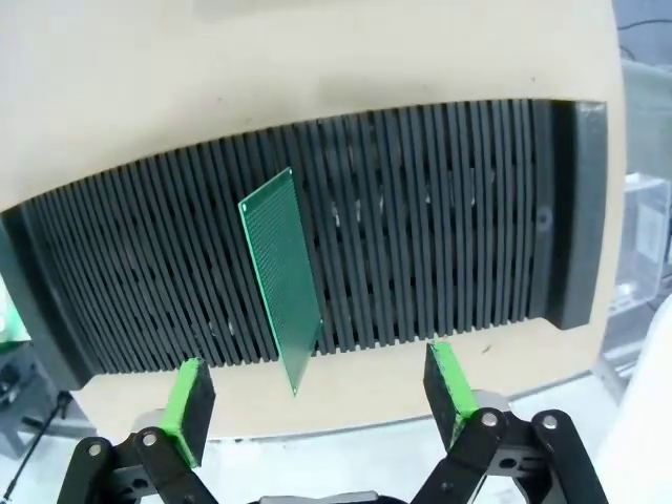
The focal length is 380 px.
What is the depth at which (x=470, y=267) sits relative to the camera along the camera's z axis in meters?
0.27

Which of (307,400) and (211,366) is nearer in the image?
(211,366)

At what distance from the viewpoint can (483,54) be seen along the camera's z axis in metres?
0.23

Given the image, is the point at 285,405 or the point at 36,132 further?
the point at 285,405

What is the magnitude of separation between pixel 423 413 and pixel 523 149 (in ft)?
0.87

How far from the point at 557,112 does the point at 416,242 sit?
0.14 m

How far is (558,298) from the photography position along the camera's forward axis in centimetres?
26.3

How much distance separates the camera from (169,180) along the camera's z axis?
0.24m

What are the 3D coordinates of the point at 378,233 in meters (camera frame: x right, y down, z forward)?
(0.028, -0.017, 0.257)

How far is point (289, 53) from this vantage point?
0.23 metres

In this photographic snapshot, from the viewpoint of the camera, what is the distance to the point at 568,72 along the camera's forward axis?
0.23m

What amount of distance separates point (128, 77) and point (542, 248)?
33.2 cm

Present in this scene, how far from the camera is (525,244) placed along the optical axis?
0.26 m

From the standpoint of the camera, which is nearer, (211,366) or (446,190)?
(446,190)

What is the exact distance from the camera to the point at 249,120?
0.24 metres

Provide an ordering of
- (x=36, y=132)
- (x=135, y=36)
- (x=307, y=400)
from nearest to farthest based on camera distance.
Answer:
(x=135, y=36), (x=36, y=132), (x=307, y=400)

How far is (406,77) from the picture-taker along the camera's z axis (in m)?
0.23

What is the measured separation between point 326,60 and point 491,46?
0.12 meters

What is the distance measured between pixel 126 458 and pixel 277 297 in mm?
128

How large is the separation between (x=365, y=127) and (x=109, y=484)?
0.22 m

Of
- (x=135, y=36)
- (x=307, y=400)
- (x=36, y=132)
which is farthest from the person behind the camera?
(x=307, y=400)

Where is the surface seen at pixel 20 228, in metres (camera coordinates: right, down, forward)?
(-0.258, -0.025, 0.233)

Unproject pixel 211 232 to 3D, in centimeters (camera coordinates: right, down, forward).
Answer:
(-8.7, -1.9, 25.5)
